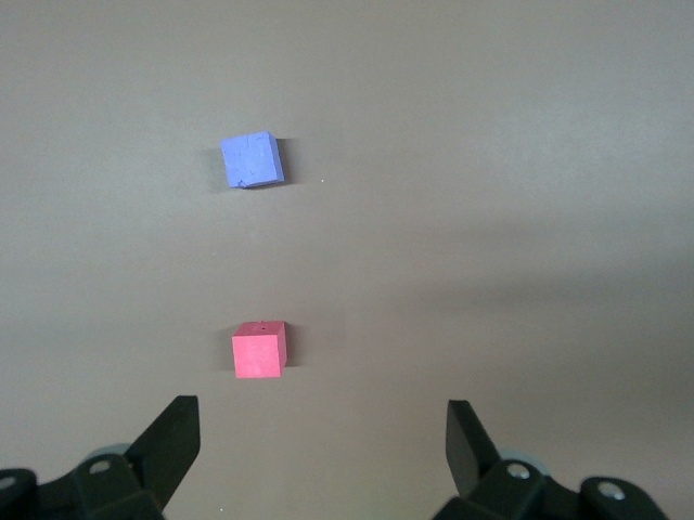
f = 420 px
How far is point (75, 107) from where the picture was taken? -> About 0.555 m.
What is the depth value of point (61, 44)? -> About 0.542 m.
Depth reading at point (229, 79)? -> About 0.550 m.
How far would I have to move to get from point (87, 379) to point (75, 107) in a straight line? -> About 0.386 m.
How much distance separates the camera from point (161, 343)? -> About 0.610 m.
